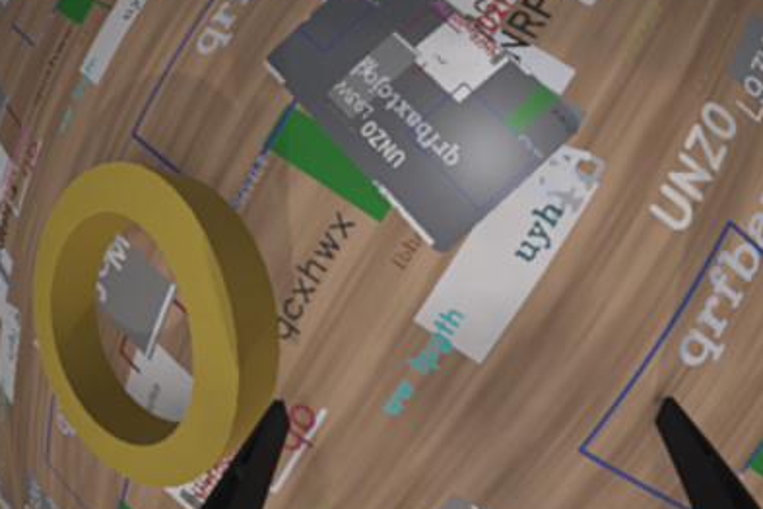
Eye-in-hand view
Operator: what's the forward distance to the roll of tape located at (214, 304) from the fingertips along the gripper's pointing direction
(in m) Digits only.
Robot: 0.006
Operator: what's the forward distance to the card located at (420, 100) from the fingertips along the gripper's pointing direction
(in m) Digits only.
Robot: 0.044
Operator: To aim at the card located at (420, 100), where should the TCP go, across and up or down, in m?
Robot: left by 0.016, up by 0.075
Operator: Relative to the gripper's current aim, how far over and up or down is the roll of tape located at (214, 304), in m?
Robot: left by 0.068, up by 0.031
